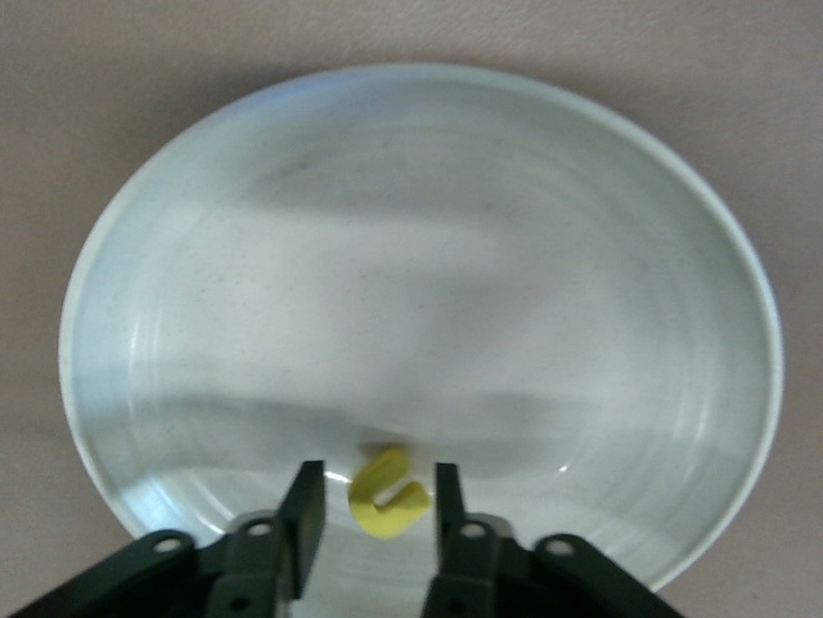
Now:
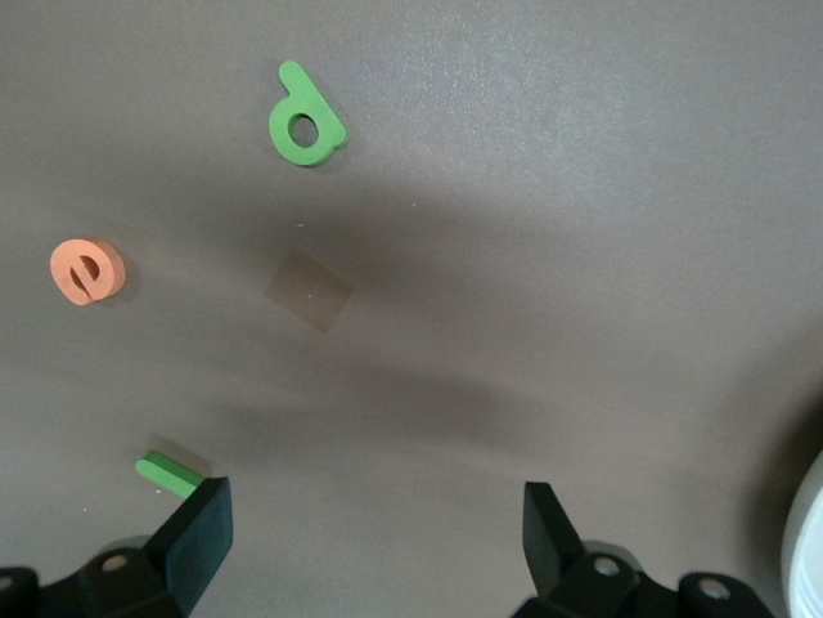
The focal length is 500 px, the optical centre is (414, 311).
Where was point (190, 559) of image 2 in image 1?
on the gripper
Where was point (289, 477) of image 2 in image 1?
out of view
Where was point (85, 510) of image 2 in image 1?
out of view
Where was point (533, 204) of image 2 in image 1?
out of view
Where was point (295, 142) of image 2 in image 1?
out of view
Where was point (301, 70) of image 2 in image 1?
out of view
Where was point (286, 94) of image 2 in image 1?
out of view
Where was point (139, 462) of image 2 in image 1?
out of view
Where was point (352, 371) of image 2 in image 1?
out of view
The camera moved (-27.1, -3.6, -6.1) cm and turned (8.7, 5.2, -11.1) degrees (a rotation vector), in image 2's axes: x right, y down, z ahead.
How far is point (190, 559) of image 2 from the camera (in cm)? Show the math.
In image 1: it moves with the camera, so can't triangulate
Depth ≈ 12.2 cm
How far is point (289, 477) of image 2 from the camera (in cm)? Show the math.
In image 1: out of view, so can't triangulate
Depth ≈ 22.6 cm
